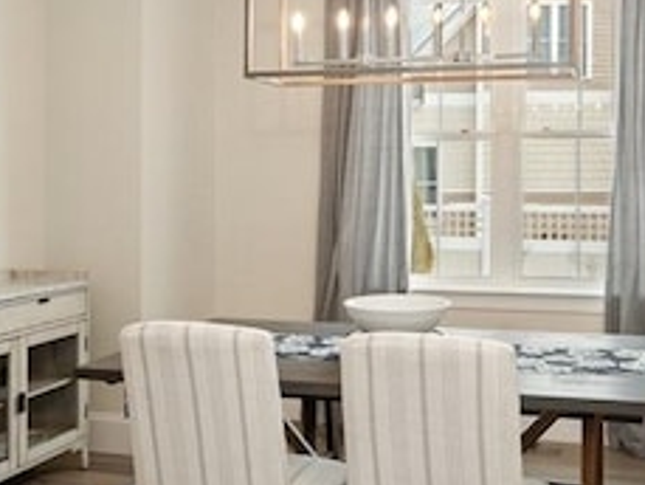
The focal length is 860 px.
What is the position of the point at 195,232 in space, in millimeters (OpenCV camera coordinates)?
(-657, -61, 4716)

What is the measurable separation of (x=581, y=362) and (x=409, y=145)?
2.04 meters

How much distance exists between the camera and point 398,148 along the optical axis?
4.35 m

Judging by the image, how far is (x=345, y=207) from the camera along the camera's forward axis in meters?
4.42

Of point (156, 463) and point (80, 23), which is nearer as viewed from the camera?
point (156, 463)

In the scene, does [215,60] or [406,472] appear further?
[215,60]

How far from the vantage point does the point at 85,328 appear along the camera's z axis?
161 inches

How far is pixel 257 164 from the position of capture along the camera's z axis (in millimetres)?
4729

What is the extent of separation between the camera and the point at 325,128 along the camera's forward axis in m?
4.49

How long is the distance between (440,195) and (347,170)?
52 centimetres

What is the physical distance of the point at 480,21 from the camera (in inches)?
105

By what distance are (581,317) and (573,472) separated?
0.76 m

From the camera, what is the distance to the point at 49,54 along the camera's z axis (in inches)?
173

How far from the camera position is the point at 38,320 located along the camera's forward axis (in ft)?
12.4

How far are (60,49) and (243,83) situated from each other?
0.93m

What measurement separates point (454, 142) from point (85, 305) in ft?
6.51

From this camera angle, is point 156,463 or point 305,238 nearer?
point 156,463

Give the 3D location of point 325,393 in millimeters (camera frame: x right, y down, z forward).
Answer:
(19, 403, 2339)

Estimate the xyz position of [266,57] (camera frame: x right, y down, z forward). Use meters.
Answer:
(-0.29, -1.02, 4.71)

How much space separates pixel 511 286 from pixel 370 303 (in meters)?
1.56

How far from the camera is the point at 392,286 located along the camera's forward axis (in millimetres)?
4359
